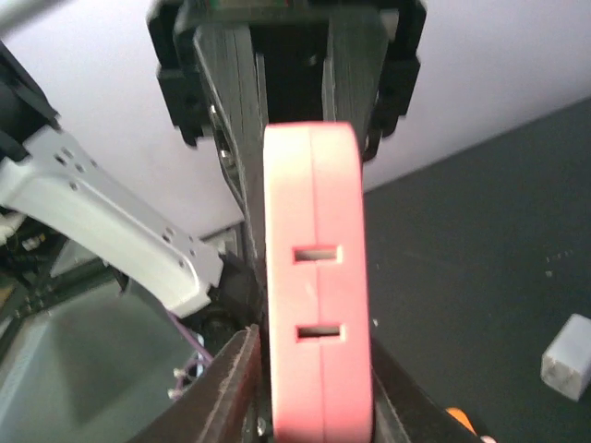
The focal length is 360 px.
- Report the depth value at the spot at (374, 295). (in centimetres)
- ~46.9cm
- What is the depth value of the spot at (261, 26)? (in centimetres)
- ~11.8cm
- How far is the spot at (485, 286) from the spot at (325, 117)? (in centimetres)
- ~39.1cm
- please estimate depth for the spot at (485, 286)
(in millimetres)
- ~419mm
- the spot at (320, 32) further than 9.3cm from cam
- yep
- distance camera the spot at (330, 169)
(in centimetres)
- ~6.9cm
